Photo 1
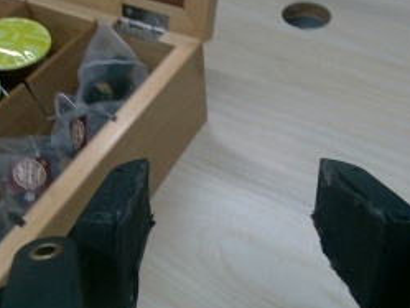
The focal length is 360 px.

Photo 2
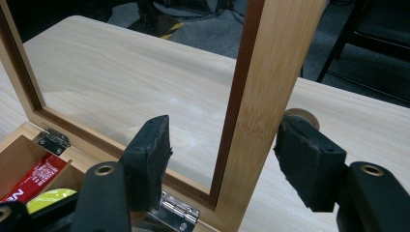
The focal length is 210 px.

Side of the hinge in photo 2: left.
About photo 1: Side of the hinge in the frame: left.
